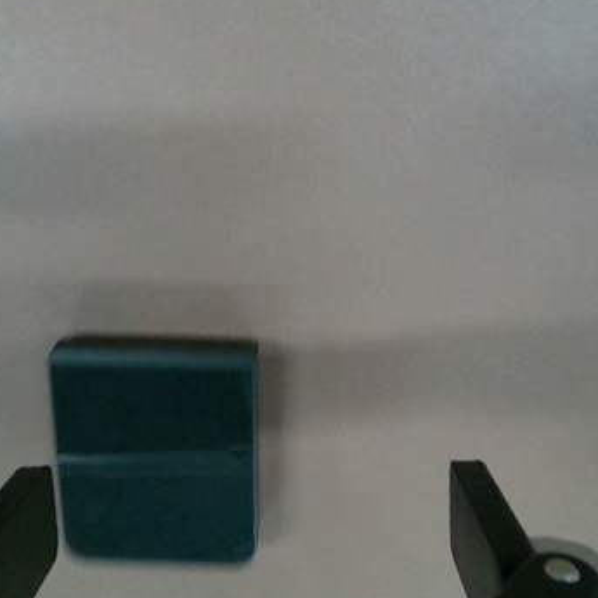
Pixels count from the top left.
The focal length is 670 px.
Quick check: width of the phone located at (156, 448)?
6.9 cm
